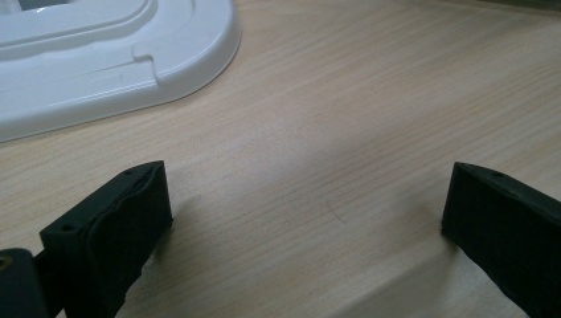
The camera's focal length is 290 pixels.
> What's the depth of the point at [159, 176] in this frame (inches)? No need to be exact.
3 inches, roughly.
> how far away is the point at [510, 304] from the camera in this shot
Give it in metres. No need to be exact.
About 0.08 metres.
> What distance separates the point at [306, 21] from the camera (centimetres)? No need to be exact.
15 centimetres or so.
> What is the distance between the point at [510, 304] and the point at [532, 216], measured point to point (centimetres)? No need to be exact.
Approximately 4 centimetres.
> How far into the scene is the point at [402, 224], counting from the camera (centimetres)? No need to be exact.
Around 10 centimetres.
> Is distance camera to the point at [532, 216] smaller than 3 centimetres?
nope
